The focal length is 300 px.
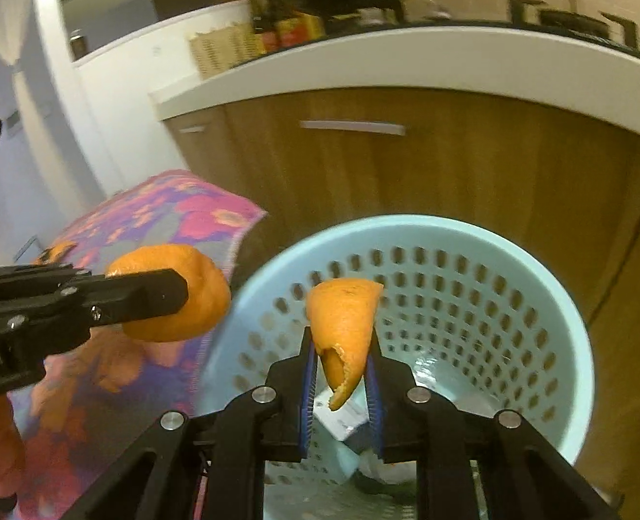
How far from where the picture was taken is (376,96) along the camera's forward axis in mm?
258

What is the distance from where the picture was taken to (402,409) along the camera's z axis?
0.237 feet

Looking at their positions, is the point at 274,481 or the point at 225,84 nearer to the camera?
the point at 274,481

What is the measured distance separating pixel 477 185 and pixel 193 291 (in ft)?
0.81

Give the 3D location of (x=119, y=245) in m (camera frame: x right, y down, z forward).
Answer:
(-0.214, -0.016, 0.268)

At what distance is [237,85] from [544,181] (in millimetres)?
411

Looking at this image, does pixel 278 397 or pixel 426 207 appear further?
pixel 426 207

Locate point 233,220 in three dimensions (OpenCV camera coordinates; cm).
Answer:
(-8.4, -3.9, 28.2)

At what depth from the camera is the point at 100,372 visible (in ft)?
0.47

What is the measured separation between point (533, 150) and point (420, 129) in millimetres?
108

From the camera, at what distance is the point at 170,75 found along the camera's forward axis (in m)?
0.68

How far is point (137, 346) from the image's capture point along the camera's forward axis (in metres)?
0.16

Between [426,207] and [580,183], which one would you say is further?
[426,207]

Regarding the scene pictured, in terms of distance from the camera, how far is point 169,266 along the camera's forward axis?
0.12 m

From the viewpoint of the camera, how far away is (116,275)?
0.10 m

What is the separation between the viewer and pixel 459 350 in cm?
30.9

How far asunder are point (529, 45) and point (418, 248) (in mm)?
201

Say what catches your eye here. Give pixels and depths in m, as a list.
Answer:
- smaller orange peel [346, 319]: 0.101 m
